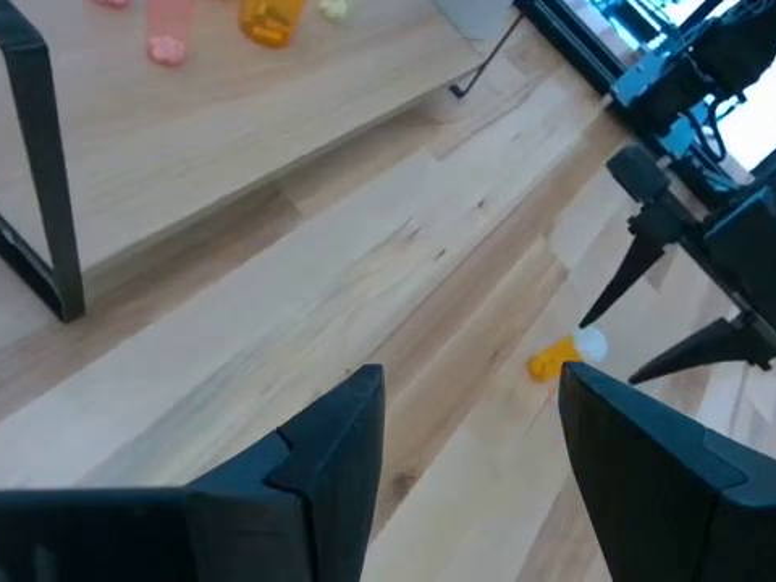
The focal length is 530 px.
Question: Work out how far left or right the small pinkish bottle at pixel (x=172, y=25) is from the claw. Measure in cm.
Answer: Left: 15.3 centimeters.

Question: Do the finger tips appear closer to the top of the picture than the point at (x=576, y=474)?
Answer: Yes.

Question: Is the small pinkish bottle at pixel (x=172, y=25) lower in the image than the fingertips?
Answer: No.

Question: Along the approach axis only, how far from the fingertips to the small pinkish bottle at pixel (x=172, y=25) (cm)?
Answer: 23.1 centimeters.

